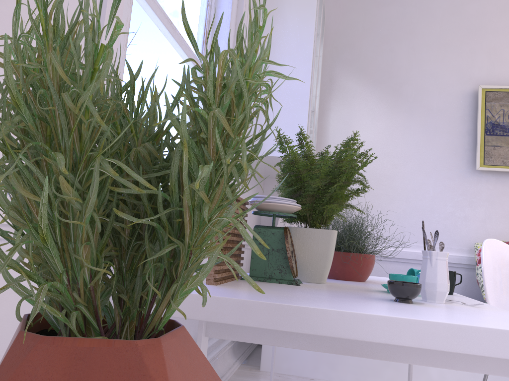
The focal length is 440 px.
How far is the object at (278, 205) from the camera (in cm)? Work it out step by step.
Opposite edges: (248, 201), (301, 206)
Real size ≈ 16.3 cm
Apparent size = √((301 - 248)² + (206 - 201)²) = 53 px
Depth = focal length · real size / apparent size = 440 · 16.3 / 53 = 135.3 cm
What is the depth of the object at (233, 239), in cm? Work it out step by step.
Opposite edges: (247, 201), (215, 285)
Real size ≈ 24.9 cm
Apparent size = √((247 - 215)² + (285 - 201)²) = 90 px
Depth = focal length · real size / apparent size = 440 · 24.9 / 90 = 121.7 cm
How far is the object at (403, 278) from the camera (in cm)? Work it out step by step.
Opposite edges: (383, 287), (418, 275)
Real size ≈ 11.0 cm
Apparent size = √((418 - 383)² + (287 - 275)²) = 37 px
Depth = focal length · real size / apparent size = 440 · 11.0 / 37 = 130.8 cm
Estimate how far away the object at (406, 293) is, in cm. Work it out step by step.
Opposite edges: (387, 286), (421, 290)
Real size ≈ 8.1 cm
Apparent size = √((421 - 387)² + (290 - 286)²) = 34 px
Depth = focal length · real size / apparent size = 440 · 8.1 / 34 = 104.8 cm
